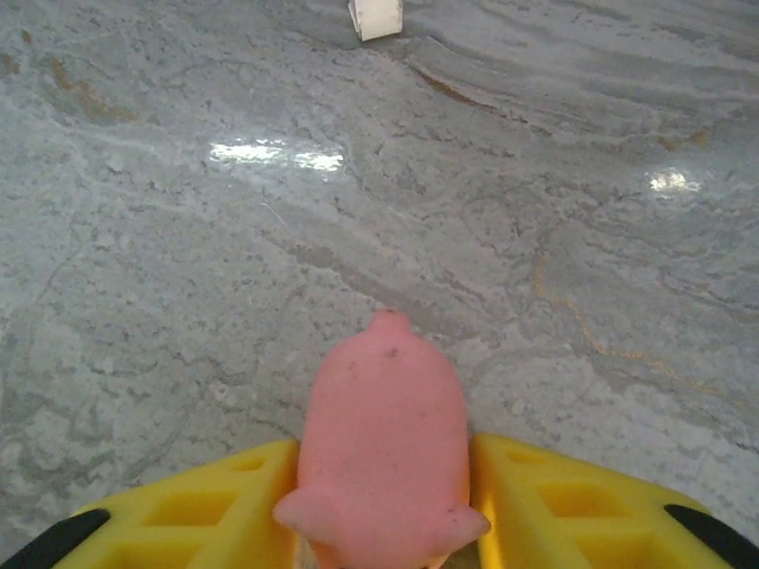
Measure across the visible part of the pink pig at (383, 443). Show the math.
Actual size: about 2.9 cm
Endpoints: (299, 460), (466, 428)
Size in the image = sqrt((466 - 299)^2 + (460 - 428)^2) = 170 px
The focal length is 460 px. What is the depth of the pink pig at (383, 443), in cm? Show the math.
Depth = focal length * actual size / size in the image = 460 * 2.9 / 170 = 7.8 cm
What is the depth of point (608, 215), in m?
0.110
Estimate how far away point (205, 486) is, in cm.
7.1
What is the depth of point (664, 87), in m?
0.119
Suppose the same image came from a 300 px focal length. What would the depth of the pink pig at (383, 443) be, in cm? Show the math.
Depth = focal length * actual size / size in the image = 300 * 2.9 / 170 = 5.1 cm
